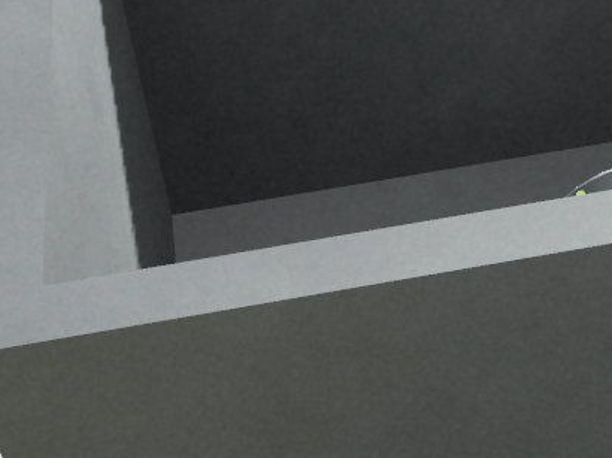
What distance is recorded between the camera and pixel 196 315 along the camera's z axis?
209mm

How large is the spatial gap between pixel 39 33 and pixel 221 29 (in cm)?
22.7

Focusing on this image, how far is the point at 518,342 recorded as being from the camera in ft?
0.738

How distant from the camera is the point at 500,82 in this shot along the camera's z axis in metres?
0.541

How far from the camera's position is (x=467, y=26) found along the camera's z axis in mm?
519

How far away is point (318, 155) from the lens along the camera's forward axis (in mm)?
555

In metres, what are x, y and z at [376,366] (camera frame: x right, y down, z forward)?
(0.013, 0.025, 0.224)

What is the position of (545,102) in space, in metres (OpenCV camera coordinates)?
(0.110, -0.058, 0.552)

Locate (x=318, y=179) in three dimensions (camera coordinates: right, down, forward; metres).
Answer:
(0.006, -0.023, 0.564)

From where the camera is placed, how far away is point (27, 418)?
0.220 meters

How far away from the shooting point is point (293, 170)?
55.8cm

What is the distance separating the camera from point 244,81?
0.523 metres

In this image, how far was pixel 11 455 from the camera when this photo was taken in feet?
0.741
